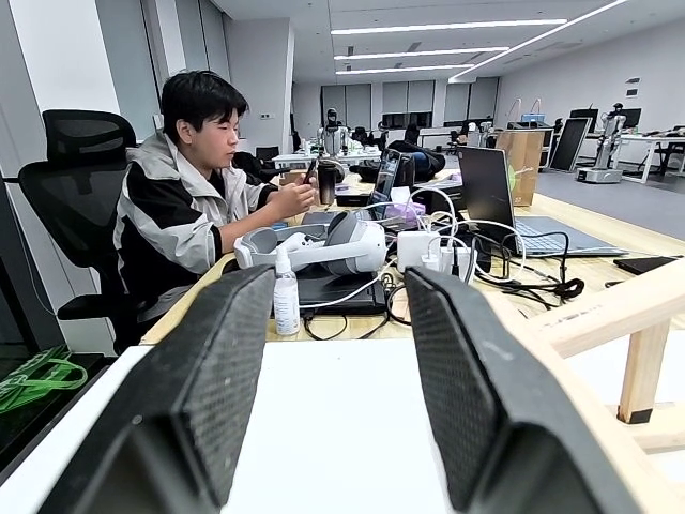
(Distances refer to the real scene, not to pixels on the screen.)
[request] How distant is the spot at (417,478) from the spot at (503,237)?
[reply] 26.6 in
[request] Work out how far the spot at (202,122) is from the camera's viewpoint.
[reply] 34.9 in
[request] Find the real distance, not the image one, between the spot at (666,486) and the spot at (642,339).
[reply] 7.1 in
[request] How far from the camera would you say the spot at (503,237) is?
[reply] 31.8 in
